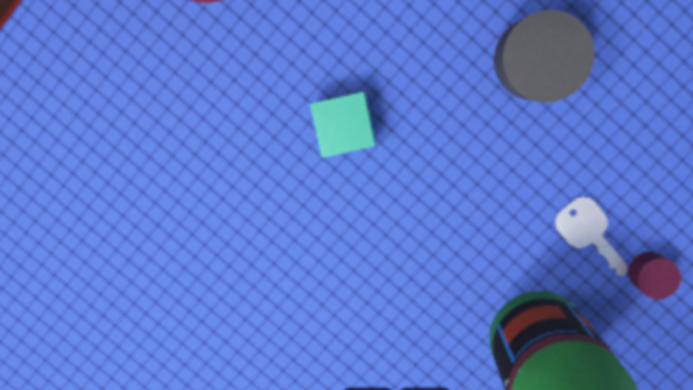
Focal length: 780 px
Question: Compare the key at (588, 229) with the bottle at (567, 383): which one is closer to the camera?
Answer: bottle

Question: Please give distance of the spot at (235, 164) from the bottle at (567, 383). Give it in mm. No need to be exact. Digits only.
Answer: 209

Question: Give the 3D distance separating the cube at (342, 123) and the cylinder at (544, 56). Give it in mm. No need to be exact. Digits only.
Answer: 102

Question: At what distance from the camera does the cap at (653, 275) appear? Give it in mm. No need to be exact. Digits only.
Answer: 401

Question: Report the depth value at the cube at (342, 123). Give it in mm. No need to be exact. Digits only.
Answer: 391

